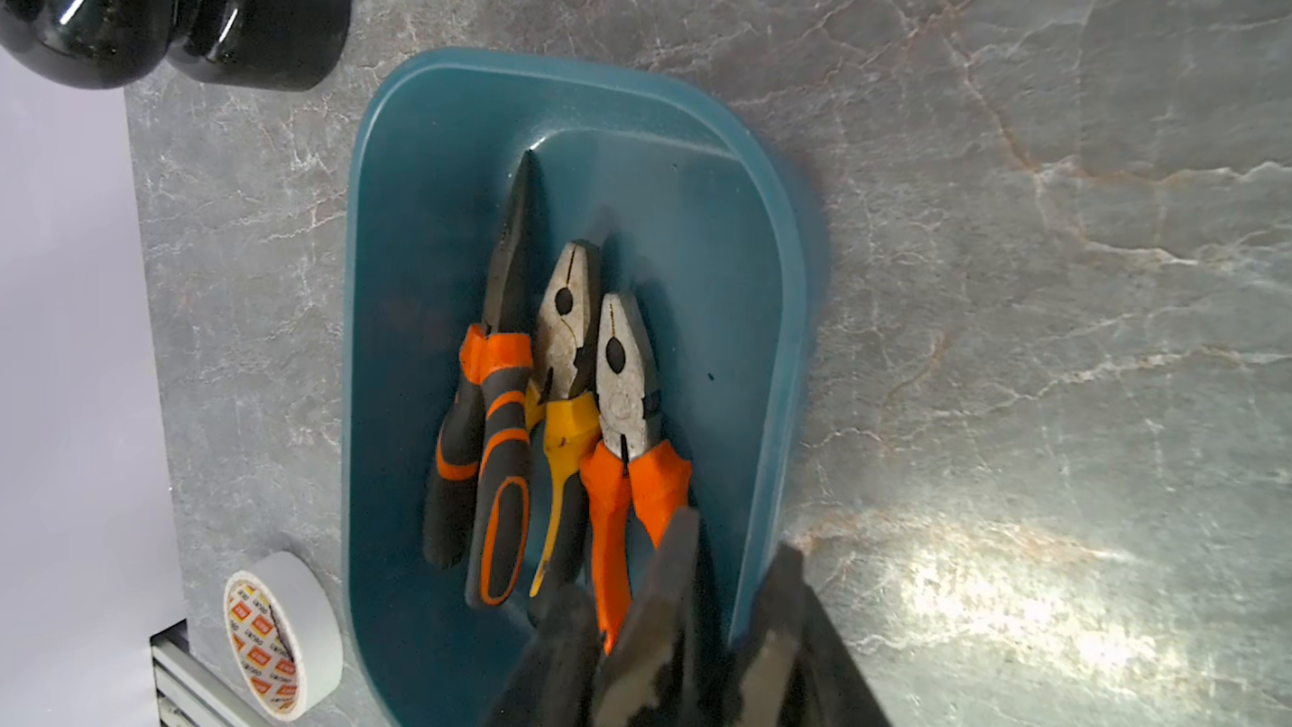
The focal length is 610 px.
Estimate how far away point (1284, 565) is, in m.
0.154
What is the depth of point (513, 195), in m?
0.242
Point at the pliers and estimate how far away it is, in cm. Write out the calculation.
Location: (636, 469)
Edge pixels: (581, 474), (689, 463)
Apparent size = √((689 - 581)² + (474 - 463)²) = 109 px
Actual size ≈ 4.3 cm
Depth = focal length × actual size / apparent size = 610 × 4.3 / 109 = 24.1 cm
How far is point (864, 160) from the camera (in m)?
0.190
